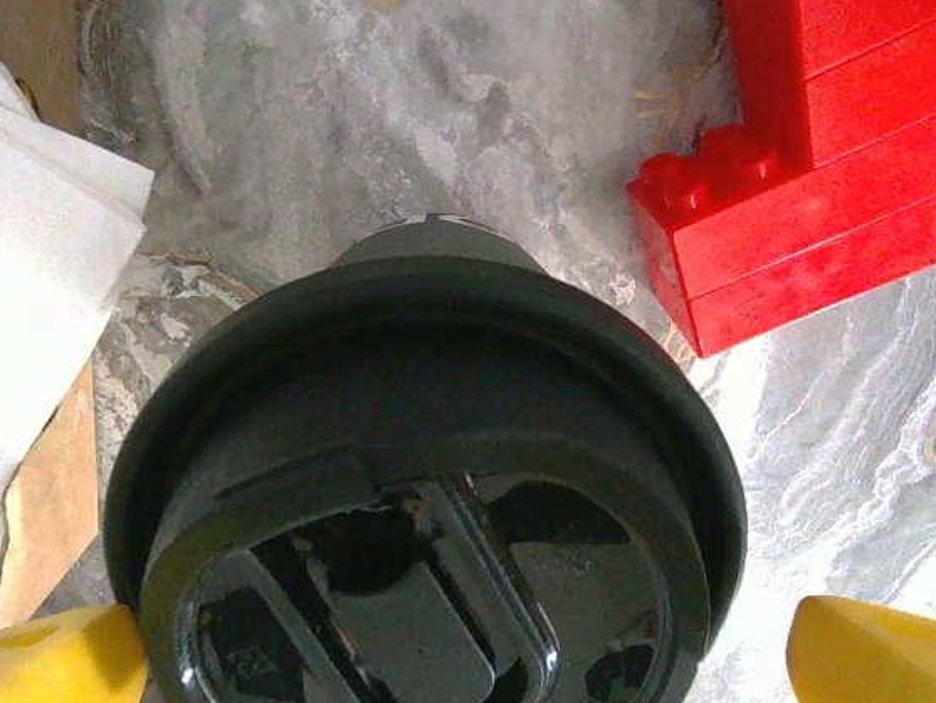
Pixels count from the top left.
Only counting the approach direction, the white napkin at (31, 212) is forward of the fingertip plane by 66 millimeters.
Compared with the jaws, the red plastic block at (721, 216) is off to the right.
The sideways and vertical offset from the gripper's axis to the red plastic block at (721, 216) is 56 millimeters right and 45 millimeters up.
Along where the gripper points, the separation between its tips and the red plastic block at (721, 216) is 75 millimeters.
